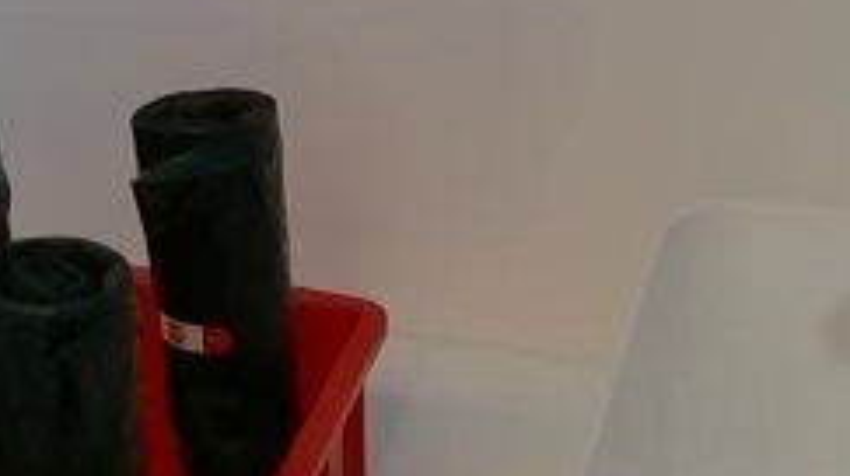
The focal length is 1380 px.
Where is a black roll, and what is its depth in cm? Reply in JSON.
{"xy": [208, 145], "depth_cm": 42.8}
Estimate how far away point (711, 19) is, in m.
0.531
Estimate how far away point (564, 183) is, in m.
0.576
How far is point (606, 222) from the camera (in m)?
0.577
